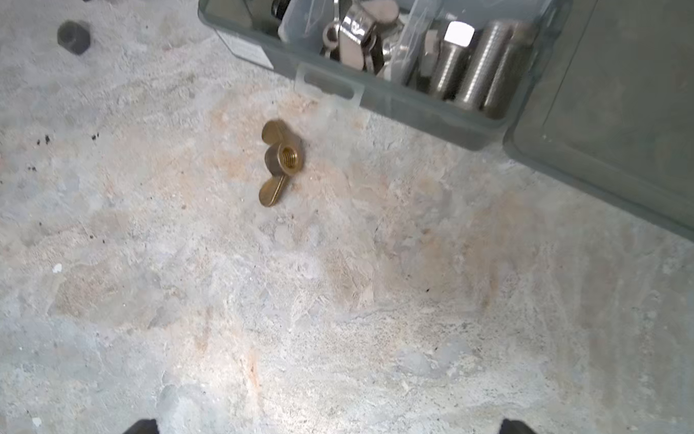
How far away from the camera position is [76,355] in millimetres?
253

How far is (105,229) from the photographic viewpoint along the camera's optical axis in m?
0.265

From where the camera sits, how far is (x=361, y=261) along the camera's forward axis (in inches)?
9.23

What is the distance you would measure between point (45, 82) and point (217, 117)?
0.170 metres

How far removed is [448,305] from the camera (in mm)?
223

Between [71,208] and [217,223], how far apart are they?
0.132 metres

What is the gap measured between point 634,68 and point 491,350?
7.26 inches

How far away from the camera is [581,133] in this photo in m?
0.227

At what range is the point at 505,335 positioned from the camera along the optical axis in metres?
0.216

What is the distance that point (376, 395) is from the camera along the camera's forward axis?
220 millimetres

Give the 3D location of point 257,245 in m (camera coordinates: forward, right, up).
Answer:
(0.246, -0.066, -0.020)

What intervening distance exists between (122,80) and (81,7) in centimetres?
8.2

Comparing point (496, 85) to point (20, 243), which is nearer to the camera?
point (496, 85)

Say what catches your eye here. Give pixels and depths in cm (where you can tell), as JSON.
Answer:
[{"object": "brass-gold wing nut", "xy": [279, 160], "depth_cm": 22.8}, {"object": "matte black nuts", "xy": [73, 37], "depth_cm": 28.2}, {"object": "organizer box", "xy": [437, 118]}, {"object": "silver wing nuts", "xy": [360, 32], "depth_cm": 22.1}]

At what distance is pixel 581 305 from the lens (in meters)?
0.213

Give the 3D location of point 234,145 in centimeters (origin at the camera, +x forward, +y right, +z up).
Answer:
(26.0, -8.7, 5.0)

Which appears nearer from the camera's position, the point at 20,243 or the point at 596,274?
the point at 596,274

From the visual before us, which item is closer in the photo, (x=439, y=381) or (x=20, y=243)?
(x=439, y=381)
